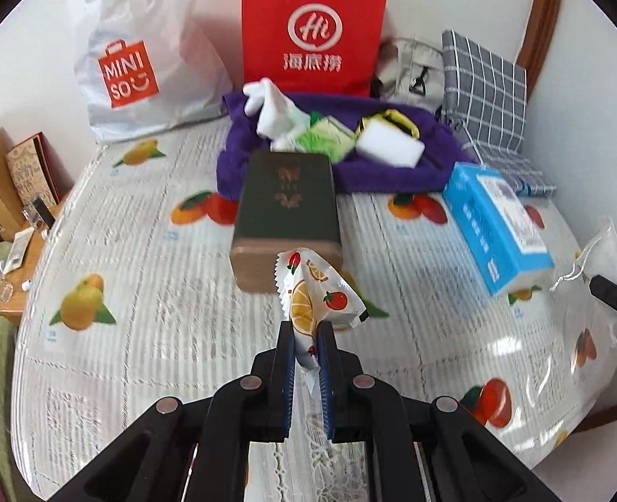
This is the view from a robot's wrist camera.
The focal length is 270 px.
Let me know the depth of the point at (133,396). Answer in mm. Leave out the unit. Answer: 158
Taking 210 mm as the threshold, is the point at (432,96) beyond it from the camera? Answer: yes
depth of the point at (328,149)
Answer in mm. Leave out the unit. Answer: 300
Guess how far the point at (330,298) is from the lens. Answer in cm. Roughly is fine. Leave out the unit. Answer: 12
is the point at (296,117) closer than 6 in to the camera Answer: no
